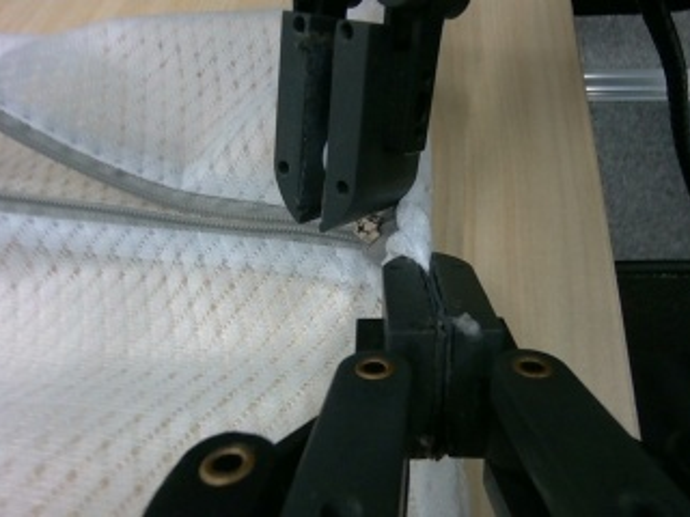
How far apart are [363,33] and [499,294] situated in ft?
0.24

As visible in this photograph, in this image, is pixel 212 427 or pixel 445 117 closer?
pixel 212 427

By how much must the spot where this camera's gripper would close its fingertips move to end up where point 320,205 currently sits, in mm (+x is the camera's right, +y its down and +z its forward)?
(-25, -20, 1)

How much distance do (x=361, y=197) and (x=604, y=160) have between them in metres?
1.03

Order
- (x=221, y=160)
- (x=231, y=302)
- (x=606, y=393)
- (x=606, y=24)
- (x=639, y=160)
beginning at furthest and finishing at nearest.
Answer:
1. (x=606, y=24)
2. (x=639, y=160)
3. (x=221, y=160)
4. (x=231, y=302)
5. (x=606, y=393)

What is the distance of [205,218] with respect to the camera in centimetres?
14.4

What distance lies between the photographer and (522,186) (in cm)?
13.8

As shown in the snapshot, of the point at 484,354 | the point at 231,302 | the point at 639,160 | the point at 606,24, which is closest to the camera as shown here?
the point at 484,354

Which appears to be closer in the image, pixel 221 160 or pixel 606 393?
pixel 606 393

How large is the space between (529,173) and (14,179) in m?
0.17

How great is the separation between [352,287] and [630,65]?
1.24 m

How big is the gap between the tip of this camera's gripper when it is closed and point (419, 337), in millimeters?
44

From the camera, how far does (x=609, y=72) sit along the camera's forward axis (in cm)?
104.6

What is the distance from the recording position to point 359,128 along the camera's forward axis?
0.09 metres

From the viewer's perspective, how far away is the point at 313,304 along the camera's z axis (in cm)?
12.0

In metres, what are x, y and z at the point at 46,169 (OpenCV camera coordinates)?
(-0.100, -0.030, 0.166)

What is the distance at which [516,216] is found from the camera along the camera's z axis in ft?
0.44

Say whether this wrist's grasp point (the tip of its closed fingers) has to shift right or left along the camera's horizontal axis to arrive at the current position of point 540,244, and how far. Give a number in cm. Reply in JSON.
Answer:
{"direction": "right", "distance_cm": 3.5}

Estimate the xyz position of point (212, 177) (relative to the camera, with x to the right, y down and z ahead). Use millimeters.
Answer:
(-41, -25, 151)

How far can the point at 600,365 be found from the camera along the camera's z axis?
0.350ft

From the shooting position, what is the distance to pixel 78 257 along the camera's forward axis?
14.5 centimetres

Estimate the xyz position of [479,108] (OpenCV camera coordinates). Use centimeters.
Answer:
(4.7, -5.2, 15.7)

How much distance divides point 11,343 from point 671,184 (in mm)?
1091

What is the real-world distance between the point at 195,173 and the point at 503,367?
121mm

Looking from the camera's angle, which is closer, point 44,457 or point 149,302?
point 44,457

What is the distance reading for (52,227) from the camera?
0.488 feet

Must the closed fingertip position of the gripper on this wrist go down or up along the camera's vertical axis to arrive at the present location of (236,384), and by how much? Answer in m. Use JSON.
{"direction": "down", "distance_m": 0.024}
